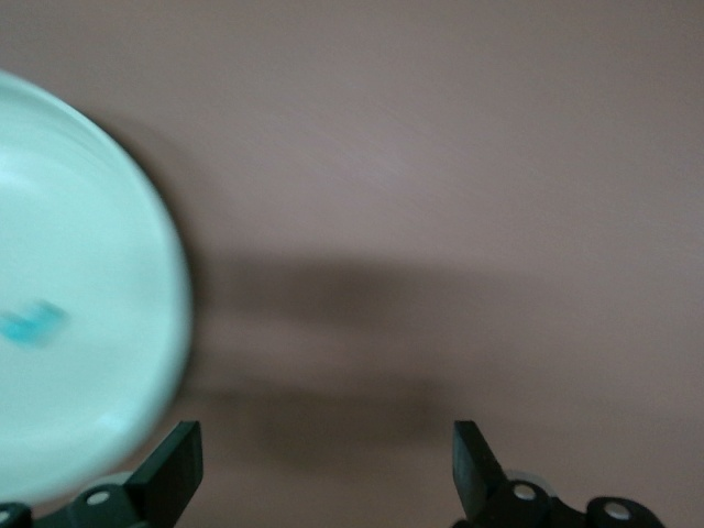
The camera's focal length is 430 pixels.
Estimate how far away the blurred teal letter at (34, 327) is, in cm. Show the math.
True size ≈ 1.8 cm
Opposite edges: (28, 308), (39, 342)
Size in pixels = √((39 − 28)² + (342 − 308)²) = 36 px
Distance from the camera = focal length × true size / size in pixels = 430 × 1.8 / 36 = 21.5 cm
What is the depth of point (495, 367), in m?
0.226
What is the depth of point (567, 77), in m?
0.212
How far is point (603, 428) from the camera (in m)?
0.231
